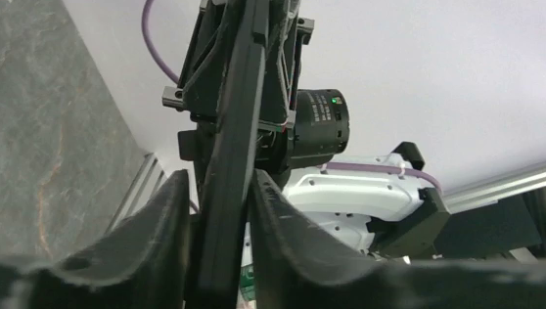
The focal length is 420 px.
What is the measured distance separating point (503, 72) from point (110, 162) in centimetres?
68.2

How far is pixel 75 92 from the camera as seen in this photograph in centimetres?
59.9

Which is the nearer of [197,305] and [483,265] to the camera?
[483,265]

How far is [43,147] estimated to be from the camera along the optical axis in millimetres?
486

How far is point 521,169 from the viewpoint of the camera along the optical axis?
85.7 centimetres

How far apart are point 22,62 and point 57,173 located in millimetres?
149

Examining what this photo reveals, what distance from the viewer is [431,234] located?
19.74 inches

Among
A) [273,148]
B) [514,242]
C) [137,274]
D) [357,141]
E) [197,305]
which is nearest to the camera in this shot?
[137,274]

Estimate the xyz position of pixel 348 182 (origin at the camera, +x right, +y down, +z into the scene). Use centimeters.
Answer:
(7.5, 2.7, 44.0)

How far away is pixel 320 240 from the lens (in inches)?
3.50

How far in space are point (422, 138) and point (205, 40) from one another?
0.652 meters

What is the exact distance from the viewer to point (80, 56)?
2.122 ft

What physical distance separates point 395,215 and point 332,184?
99 millimetres

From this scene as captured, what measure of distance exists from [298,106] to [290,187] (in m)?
0.104

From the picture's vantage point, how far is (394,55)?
0.750m

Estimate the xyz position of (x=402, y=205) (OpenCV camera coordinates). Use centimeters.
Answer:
(13.6, 5.4, 47.4)

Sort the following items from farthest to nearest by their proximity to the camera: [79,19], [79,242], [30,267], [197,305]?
[79,19]
[79,242]
[197,305]
[30,267]

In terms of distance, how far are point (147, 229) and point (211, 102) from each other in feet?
0.471

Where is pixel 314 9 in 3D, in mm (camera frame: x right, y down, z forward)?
(69, -245, 709)

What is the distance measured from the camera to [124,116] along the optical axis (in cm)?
76.6

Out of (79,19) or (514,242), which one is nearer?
(79,19)

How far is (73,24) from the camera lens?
0.654 m

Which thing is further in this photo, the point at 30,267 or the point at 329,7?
the point at 329,7
